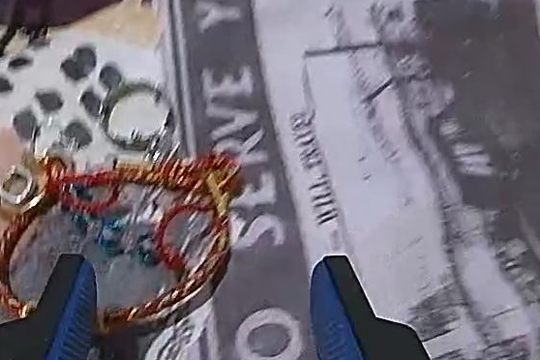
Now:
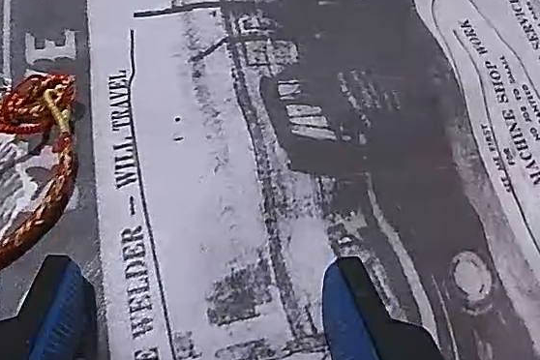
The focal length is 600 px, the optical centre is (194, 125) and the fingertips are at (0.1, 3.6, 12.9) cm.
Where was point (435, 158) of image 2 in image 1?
out of view
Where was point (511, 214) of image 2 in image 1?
out of view
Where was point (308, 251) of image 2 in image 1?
[480, 275]
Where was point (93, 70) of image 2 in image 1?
[274, 108]
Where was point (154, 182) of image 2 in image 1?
[351, 219]
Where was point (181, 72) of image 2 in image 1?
[356, 111]
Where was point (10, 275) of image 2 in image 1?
[224, 310]
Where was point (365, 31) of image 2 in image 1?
[505, 69]
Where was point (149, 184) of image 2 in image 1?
[347, 220]
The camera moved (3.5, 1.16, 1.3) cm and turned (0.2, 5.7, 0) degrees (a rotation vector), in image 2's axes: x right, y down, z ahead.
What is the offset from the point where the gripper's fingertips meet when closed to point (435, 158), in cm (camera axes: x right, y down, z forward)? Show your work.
Match in image 1: out of view, so can't triangulate
Depth ≈ 16.0 cm
Right of the camera ≈ 6.8 cm
Down from the camera ≈ 0.9 cm
From the fingertips = (right, down, depth) − fingertips = (6.8, 0.9, 16.0) − (0.1, 3.6, 12.9) = (6.7, -2.7, 3.1) cm
Between the fingers? no
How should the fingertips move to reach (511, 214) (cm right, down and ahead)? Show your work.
Match in image 1: out of view, so can't triangulate
Depth ≈ 15.1 cm
Right of the camera ≈ 8.9 cm
Down from the camera ≈ 2.5 cm
From the fingertips = (right, down, depth) − fingertips = (8.9, 2.5, 15.1) − (0.1, 3.6, 12.9) = (8.8, -1.1, 2.2) cm
Between the fingers? no
